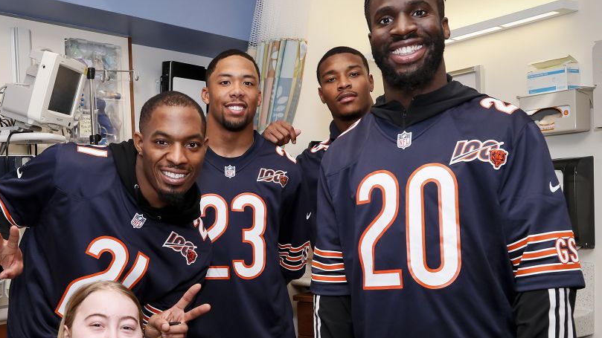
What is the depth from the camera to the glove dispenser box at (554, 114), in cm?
283.6
